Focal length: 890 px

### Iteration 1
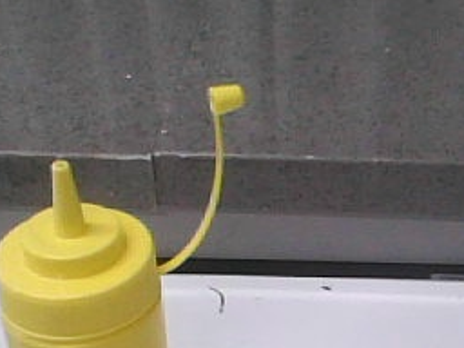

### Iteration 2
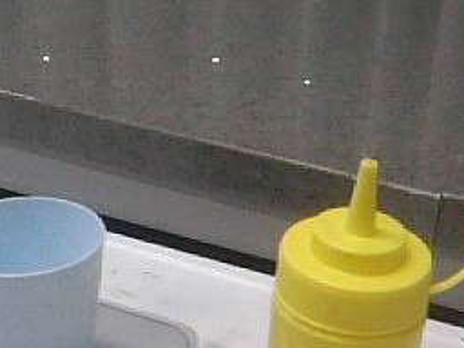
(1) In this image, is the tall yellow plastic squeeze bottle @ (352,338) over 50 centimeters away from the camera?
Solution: no
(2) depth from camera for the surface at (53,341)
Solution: 42.6 centimeters from the camera.
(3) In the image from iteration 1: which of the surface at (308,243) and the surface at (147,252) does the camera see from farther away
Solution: the surface at (308,243)
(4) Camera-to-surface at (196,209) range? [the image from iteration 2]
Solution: Maybe 64.2 centimeters.
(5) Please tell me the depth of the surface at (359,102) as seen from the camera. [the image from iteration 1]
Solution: Around 59.6 centimeters.
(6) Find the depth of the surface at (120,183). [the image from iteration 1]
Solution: That's 55.0 centimeters.
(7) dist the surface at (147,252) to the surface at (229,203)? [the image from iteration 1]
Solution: 22.1 centimeters
